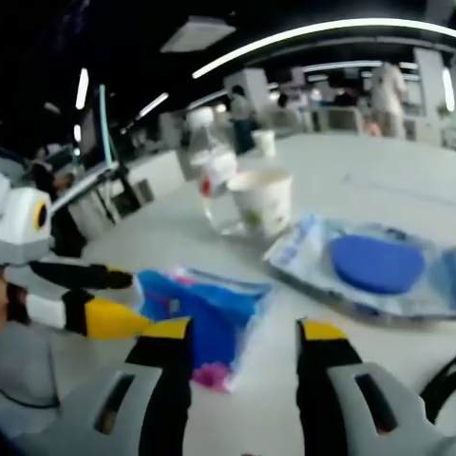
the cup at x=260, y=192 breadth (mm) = 58
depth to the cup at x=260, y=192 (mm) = 201
